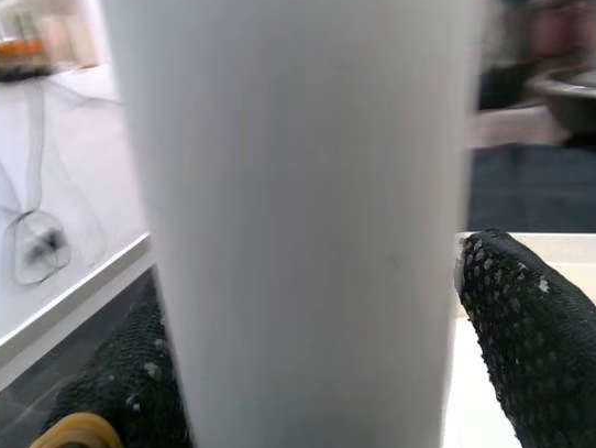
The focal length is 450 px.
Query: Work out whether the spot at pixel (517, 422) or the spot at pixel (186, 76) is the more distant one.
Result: the spot at pixel (517, 422)
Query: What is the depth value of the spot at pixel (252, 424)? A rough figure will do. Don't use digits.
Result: six centimetres
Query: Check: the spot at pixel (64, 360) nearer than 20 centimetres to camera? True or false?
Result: false
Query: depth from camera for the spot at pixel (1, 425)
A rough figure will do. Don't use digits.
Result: twenty-six centimetres
